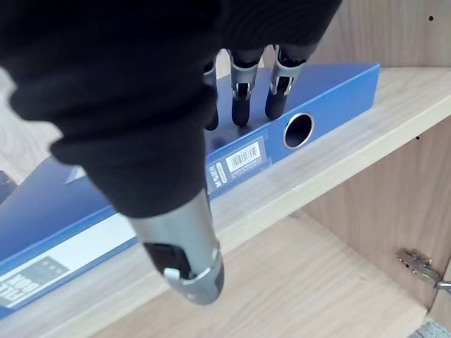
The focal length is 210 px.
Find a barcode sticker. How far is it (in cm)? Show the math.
Position in the image: (246, 155)
Opposite edges: (227, 166), (258, 149)
Size in pixels = sqrt((258 - 227)**2 + (166 - 149)**2) = 35 px
Actual size ~ 2.6 cm
Depth = focal length * actual size / size in pixels = 210 * 2.6 / 35 = 15.6 cm
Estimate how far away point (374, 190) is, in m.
0.315
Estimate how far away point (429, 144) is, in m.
0.224
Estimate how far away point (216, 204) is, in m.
0.146
